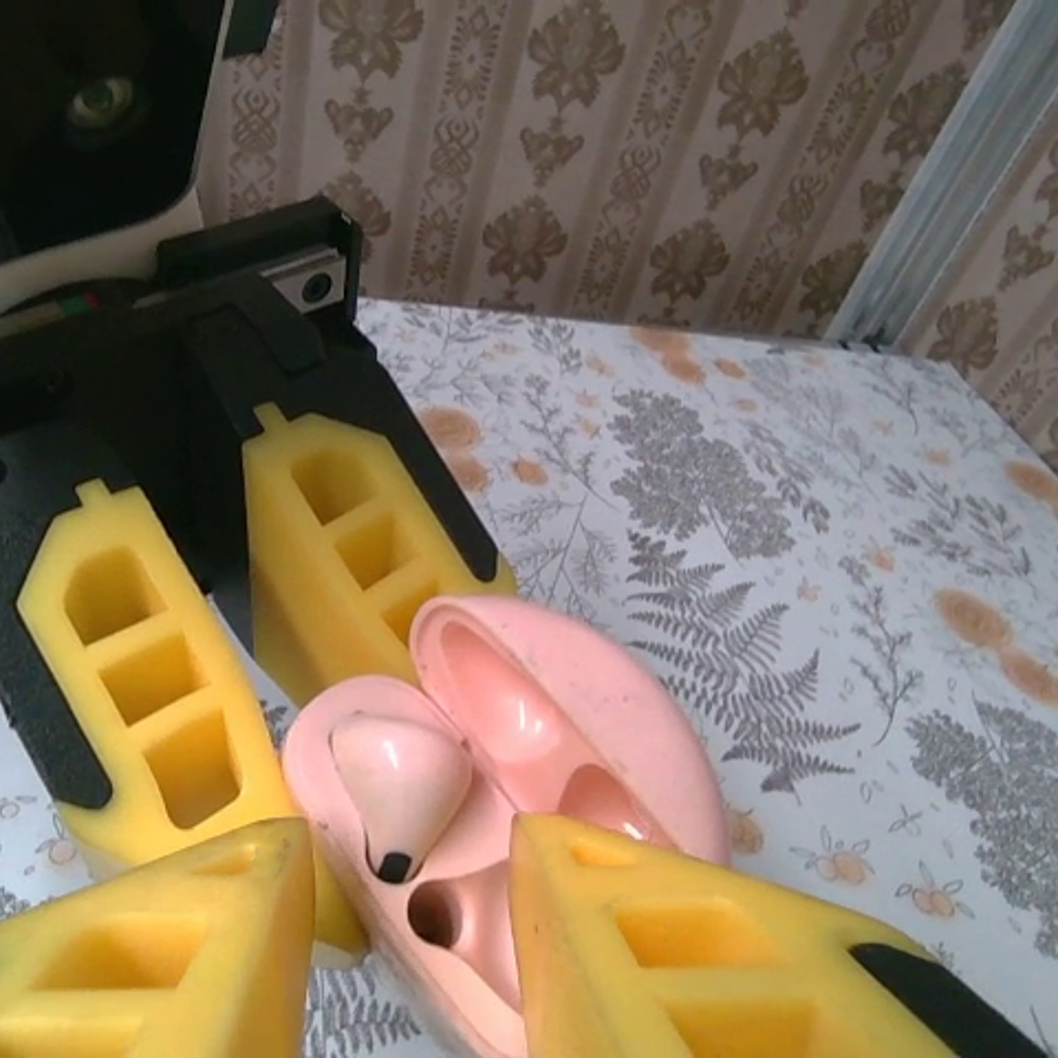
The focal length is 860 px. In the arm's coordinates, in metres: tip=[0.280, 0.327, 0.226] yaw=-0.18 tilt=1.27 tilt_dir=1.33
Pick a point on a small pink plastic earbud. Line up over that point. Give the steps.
Small pink plastic earbud: pixel (404, 770)
Where the gripper would land: (414, 856)
Gap right in the image ~ -0.002 m
Gap up in the image ~ 0.007 m
Image right, in the arm's axes = (cos(yaw), sin(yaw)) = (cos(-0.18), sin(-0.18)) = (0.984, -0.179)
Image up, in the arm's axes = (-sin(yaw), cos(yaw)) = (0.179, 0.984)
Move = gap right * image right + gap up * image up = -0.002 * (0.984, -0.179) + 0.007 * (0.179, 0.984) = (-0.001, 0.007) m
Goal = tip + move = (0.280, 0.327) + (-0.001, 0.007) = (0.279, 0.334) m
Length of the move = sqrt((-0.001)**2 + 0.007**2) = 0.007 m
Lined up to begin with (within 0.02 m)? 0.007 < 0.02, so yes
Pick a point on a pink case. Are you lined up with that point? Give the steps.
Pink case: pixel (569, 728)
Where the gripper would land: (414, 856)
Gap right in the image ~ 0.014 m
Gap up in the image ~ 0.010 m
Image right, in the arm's axes = (cos(yaw), sin(yaw)) = (cos(-0.18), sin(-0.18)) = (0.984, -0.179)
Image up, in the arm's axes = (-sin(yaw), cos(yaw)) = (0.179, 0.984)
Move = gap right * image right + gap up * image up = 0.014 * (0.984, -0.179) + 0.010 * (0.179, 0.984) = (0.016, 0.007) m
Goal = tip + move = (0.280, 0.327) + (0.016, 0.007) = (0.296, 0.334) m
Length of the move = sqrt(0.016**2 + 0.007**2) = 0.017 m
Lined up (within 0.02 m)? 0.017 < 0.02, so yes
